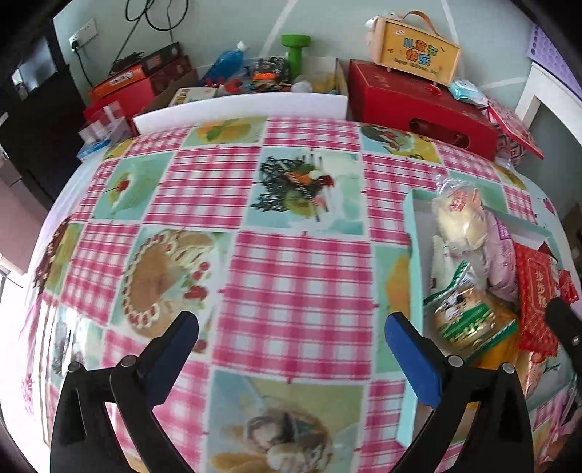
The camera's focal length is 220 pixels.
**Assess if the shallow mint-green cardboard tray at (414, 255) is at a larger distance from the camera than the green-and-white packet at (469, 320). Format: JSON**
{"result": true}

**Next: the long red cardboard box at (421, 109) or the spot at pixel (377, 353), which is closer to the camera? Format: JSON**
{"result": "spot at pixel (377, 353)"}

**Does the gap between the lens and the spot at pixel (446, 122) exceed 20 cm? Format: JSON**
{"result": true}

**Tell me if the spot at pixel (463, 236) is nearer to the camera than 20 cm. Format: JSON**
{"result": true}

